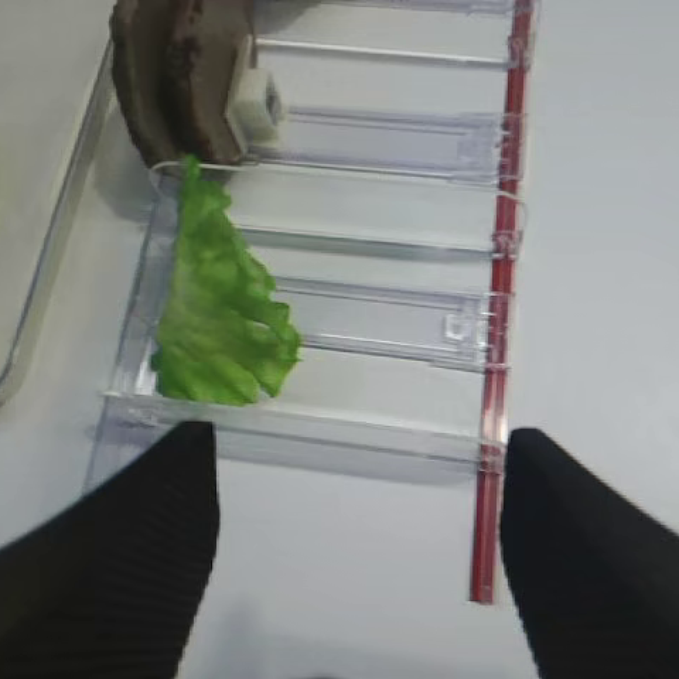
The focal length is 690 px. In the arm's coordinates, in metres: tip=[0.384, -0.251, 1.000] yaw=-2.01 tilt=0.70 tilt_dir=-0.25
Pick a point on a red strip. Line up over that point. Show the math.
Red strip: pixel (505, 215)
Where the gripper would land: (433, 507)
Error right in the image ≈ 0.041 m
Error up in the image ≈ 0.144 m
Image right, in the arm's axes = (cos(yaw), sin(yaw)) = (cos(-2.01), sin(-2.01)) = (-0.425, -0.905)
Image up, in the arm's axes = (-sin(yaw), cos(yaw)) = (0.905, -0.425)
Move = error right × image right + error up × image up = 0.041 × (-0.425, -0.905) + 0.144 × (0.905, -0.425) = (0.113, -0.098) m
New position = tip + move = (0.384, -0.251) + (0.113, -0.098) = (0.497, -0.349) m
Length of the move = √(0.113² + (-0.098)²) = 0.150 m
Lined up to begin with (within 0.02 m)? 0.150 ≥ 0.02, so no
